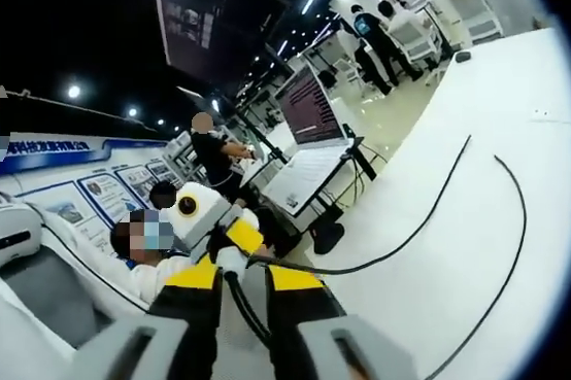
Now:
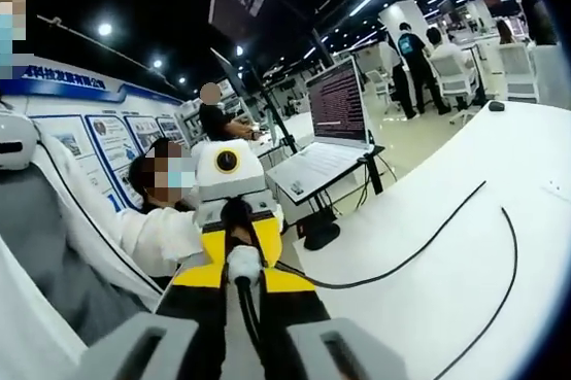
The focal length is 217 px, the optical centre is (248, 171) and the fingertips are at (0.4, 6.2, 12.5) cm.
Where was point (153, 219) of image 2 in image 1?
[163, 270]
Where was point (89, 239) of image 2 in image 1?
[113, 302]
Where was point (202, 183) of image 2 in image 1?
[179, 233]
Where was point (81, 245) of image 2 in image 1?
[108, 308]
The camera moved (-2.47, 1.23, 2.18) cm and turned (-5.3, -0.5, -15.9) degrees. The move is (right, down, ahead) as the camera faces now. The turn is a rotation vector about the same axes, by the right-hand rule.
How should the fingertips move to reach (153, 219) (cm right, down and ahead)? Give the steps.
Same point in image 1: (163, 270)
Lens distortion: too large to triangulate
Depth by eye ≈ 32.9 cm
Right of the camera ≈ -15.7 cm
Down from the camera ≈ 8.1 cm
From the fingertips = (right, down, depth) − fingertips = (-15.7, 8.1, 32.9) − (0.4, 6.2, 12.5) = (-16.1, 1.9, 20.4) cm
Between the fingers? no
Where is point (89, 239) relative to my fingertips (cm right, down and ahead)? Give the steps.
Same point in image 1: (113, 302)
Lens distortion: too large to triangulate
Depth by eye ≈ 23.5 cm
Right of the camera ≈ -22.4 cm
Down from the camera ≈ 9.6 cm
From the fingertips = (right, down, depth) − fingertips = (-22.4, 9.6, 23.5) − (0.4, 6.2, 12.5) = (-22.8, 3.4, 11.0) cm
Between the fingers? no
